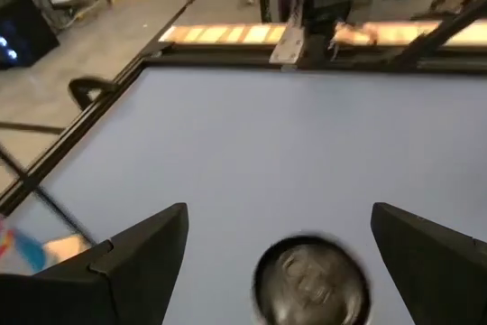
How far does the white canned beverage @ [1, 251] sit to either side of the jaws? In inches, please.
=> left: 8.1
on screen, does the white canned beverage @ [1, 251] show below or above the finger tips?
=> below
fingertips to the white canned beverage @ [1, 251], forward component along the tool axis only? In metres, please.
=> 0.091
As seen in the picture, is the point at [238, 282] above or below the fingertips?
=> below
